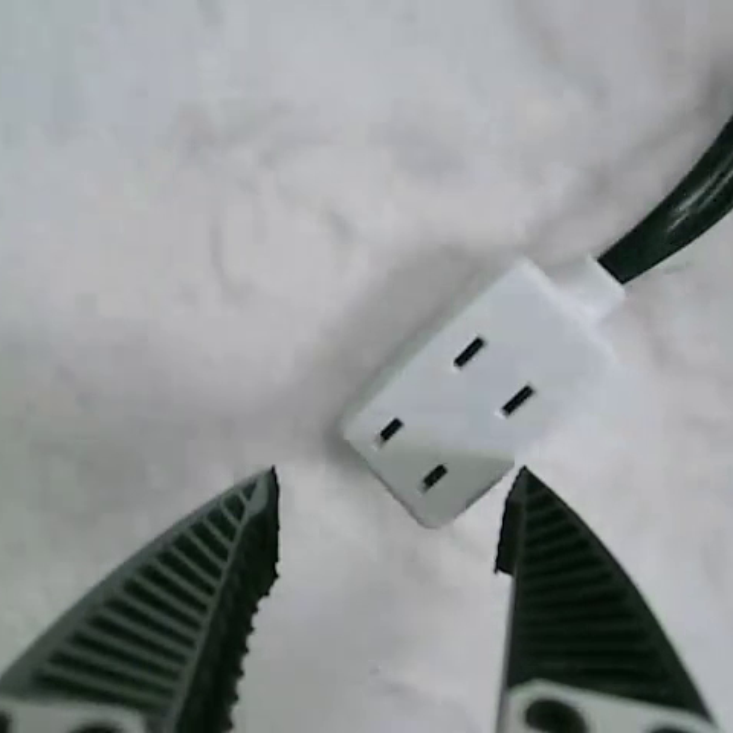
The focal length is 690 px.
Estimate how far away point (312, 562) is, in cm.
15.8
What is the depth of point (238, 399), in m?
0.137
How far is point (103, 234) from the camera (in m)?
0.121
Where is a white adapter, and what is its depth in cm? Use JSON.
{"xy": [446, 420], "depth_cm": 13.9}
